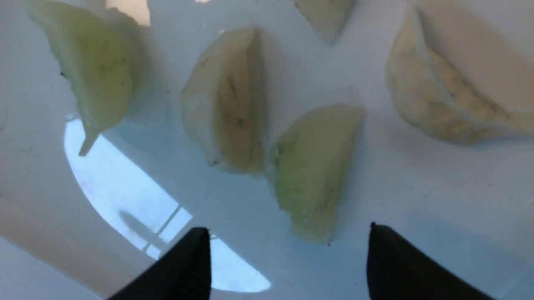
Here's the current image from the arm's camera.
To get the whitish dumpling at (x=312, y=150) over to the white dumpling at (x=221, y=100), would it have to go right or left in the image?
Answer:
left
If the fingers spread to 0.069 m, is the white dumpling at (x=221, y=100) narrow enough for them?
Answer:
yes
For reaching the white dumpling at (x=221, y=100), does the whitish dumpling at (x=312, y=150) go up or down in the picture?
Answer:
up
